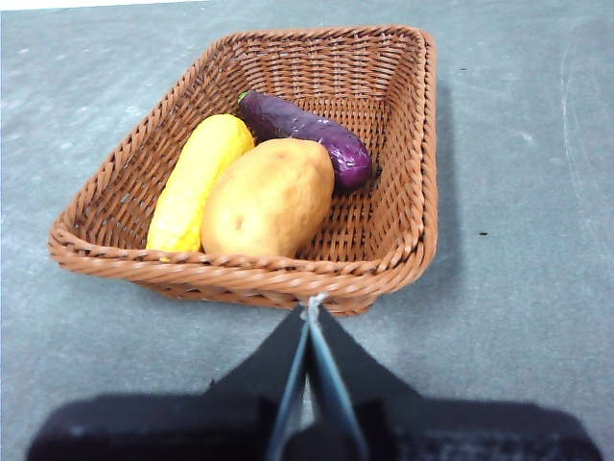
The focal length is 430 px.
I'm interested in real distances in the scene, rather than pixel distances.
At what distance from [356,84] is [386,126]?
6.0cm

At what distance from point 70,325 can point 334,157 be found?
18.3 centimetres

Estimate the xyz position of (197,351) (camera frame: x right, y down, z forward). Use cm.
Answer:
(-6.2, 6.5, 23.1)

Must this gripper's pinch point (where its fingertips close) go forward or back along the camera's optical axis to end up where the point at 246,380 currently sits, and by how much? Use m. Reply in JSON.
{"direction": "back", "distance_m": 0.051}

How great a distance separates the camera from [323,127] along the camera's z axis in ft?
0.926

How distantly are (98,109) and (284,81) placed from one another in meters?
0.195

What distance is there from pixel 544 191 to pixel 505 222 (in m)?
0.044

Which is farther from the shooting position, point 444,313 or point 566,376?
point 444,313

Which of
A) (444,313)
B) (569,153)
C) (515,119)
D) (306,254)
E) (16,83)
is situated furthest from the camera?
(16,83)

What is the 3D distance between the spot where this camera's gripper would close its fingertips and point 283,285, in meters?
0.049

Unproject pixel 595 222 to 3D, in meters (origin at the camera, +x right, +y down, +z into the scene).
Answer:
(0.178, -0.004, 0.276)

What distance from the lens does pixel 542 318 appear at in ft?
0.753

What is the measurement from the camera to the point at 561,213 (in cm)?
28.3

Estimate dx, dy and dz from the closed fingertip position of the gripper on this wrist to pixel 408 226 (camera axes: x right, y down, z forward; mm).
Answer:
(43, -27, 66)

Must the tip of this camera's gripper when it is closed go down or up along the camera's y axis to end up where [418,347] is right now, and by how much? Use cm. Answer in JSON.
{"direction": "down", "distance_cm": 3.5}

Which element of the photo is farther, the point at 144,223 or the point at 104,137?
the point at 104,137

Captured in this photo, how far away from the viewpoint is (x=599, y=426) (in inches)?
7.42

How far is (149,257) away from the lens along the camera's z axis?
0.641ft

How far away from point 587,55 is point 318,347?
47.9 centimetres

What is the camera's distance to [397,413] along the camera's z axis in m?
0.055

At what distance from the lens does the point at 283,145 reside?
0.794ft

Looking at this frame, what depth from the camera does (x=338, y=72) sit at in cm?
39.1

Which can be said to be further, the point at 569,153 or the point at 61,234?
the point at 569,153

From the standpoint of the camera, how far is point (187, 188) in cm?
25.3

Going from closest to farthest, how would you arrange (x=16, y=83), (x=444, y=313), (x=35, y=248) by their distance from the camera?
(x=444, y=313)
(x=35, y=248)
(x=16, y=83)

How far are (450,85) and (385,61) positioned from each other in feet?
0.274

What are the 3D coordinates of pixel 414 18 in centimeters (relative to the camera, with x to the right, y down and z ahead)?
(12.8, -26.8, 55.4)
